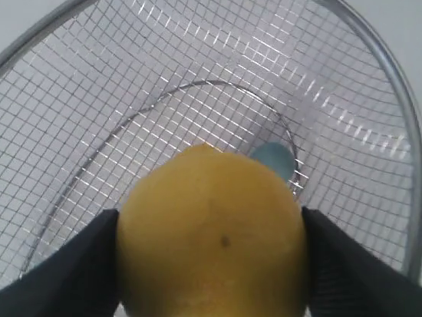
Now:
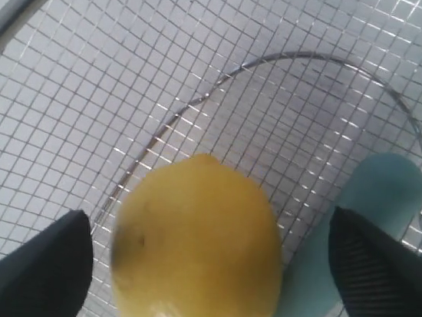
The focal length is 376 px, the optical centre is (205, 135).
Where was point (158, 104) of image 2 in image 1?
[116, 110]
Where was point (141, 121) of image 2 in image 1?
[102, 122]
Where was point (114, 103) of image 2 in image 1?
[82, 107]
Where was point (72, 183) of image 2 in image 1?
[47, 164]
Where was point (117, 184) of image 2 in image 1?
[81, 167]
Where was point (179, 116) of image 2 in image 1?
[131, 120]
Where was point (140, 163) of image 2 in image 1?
[99, 152]
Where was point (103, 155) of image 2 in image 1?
[72, 145]
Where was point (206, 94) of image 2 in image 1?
[152, 106]
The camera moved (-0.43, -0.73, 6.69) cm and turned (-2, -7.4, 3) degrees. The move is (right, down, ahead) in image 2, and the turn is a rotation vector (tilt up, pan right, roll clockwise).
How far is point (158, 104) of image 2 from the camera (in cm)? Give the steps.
Match in image 1: (116, 110)
Lens distortion: small
With the camera's turn undone = (116, 110) rotated by (2, 7.4, -3) degrees = (164, 101)
Disparity in x = 164 - 158 = 6 px, too small to triangulate
Depth by eye ≈ 17.0 cm
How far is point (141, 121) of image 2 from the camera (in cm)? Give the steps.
Match in image 1: (102, 122)
Lens distortion: small
With the camera's turn undone = (102, 122) rotated by (2, 7.4, -3) degrees = (152, 113)
Disparity in x = 152 - 141 = 11 px
Pixels from centre = 152 - 205 = -53 px
Depth = (focal length · move right - pixels from centre · move ahead) / disparity = (376 · (-0.43) - (-53) · 6.69) / 11 = (-161.68 - (-354.57)) / 11 = 192.89 / 11 = 17.5 cm
